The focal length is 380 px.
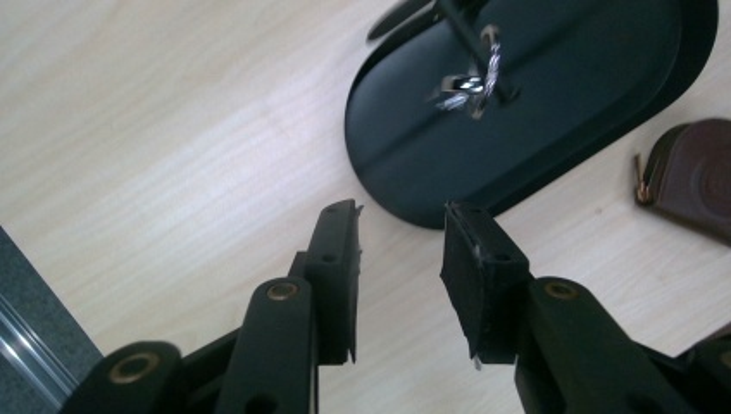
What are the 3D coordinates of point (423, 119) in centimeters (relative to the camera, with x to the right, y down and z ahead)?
(4.5, -6.9, 29.4)

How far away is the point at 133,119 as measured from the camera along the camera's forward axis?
11.10 inches

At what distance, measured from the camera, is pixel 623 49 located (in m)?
0.297

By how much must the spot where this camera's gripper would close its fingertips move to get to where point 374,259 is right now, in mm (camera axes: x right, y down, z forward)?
(-2, 35, 191)

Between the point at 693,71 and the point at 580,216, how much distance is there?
0.135 metres

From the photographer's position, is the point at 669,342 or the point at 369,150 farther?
the point at 669,342

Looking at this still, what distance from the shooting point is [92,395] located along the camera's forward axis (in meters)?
0.049

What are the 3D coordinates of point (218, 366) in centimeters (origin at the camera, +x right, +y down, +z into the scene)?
(-2.6, 2.8, 6.5)

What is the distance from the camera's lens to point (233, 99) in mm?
285

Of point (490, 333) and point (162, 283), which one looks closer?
point (490, 333)

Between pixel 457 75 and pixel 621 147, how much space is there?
150 millimetres

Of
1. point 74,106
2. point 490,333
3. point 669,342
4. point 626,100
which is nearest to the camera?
point 490,333

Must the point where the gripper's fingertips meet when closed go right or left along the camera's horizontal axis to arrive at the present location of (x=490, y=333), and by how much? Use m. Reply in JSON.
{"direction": "right", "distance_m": 0.017}

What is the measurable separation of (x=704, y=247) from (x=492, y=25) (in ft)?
0.861

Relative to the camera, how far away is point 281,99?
288 millimetres

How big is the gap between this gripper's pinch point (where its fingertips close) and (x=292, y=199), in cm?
19.5

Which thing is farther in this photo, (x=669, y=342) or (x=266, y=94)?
(x=669, y=342)

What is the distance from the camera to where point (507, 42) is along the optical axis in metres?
0.291

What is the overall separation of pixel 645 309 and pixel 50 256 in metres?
0.491

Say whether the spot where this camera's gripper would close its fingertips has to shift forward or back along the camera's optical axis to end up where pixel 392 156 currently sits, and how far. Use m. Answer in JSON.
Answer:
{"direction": "forward", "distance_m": 0.182}

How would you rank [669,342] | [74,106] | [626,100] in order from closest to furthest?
[74,106], [626,100], [669,342]

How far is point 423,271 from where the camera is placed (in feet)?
1.007

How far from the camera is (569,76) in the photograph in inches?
11.67

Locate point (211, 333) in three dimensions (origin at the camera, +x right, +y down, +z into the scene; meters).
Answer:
(-0.125, 0.103, 0.302)

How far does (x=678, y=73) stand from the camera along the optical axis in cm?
29.3

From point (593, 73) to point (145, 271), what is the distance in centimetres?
39.0

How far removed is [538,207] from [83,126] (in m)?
0.362
